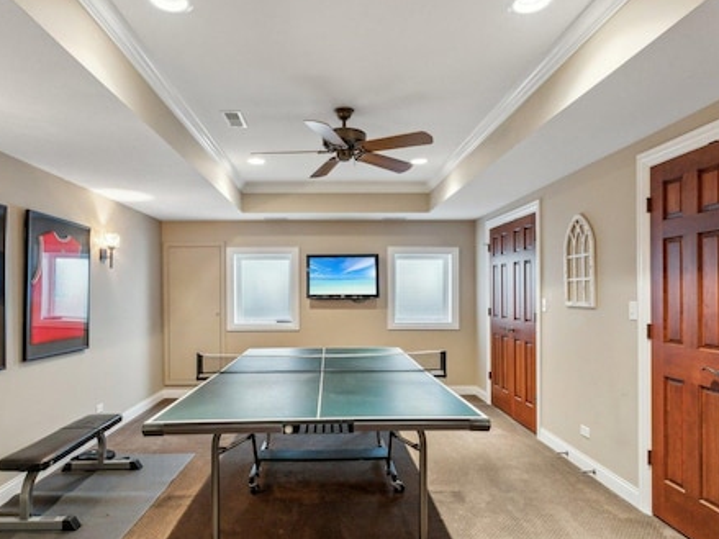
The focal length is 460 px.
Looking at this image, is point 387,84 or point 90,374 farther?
point 90,374

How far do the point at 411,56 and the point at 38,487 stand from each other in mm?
3952

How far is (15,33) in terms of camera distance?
1.71 meters

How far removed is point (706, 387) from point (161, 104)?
11.9 feet

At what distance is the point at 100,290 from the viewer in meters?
4.51

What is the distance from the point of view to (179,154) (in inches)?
129

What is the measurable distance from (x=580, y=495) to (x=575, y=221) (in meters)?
2.10

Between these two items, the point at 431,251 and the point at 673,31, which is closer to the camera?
the point at 673,31

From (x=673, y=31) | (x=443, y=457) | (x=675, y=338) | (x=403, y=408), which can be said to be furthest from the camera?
(x=443, y=457)

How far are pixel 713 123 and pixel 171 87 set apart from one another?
10.2 ft

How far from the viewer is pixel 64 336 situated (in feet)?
12.3

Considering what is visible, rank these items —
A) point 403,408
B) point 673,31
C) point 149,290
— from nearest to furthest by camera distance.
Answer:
point 673,31 < point 403,408 < point 149,290

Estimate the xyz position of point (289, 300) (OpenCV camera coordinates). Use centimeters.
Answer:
(-98, 44, 629)

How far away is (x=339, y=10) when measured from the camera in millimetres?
2195

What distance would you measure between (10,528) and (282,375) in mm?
1856

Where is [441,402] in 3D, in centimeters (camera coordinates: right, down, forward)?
(44, 73, 250)

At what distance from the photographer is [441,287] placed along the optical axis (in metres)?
6.50

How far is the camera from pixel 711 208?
2548 mm

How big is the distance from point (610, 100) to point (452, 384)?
458cm

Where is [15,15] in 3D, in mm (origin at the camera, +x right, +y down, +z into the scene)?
(-1212, -889, 1607)

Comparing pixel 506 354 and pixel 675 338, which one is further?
pixel 506 354

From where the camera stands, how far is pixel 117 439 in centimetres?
441

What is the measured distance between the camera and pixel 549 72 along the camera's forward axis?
9.03 feet
